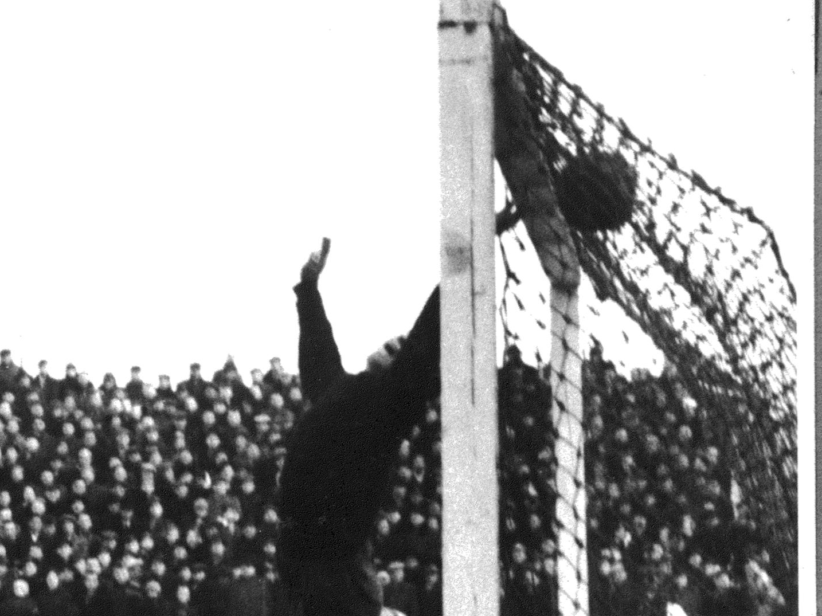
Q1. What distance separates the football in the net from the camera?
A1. Approximately 415 cm.

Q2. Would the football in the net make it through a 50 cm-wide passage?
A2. Yes.

